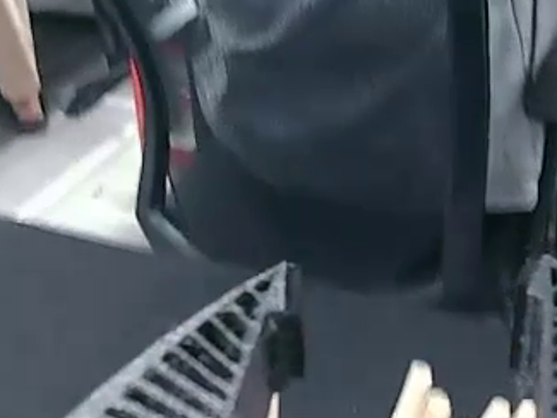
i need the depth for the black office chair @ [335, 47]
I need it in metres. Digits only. 0.705
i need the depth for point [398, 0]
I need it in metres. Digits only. 0.636
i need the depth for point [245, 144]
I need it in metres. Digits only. 0.856
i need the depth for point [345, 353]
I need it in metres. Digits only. 0.433
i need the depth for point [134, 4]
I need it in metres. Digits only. 0.798
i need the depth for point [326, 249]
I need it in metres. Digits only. 0.846
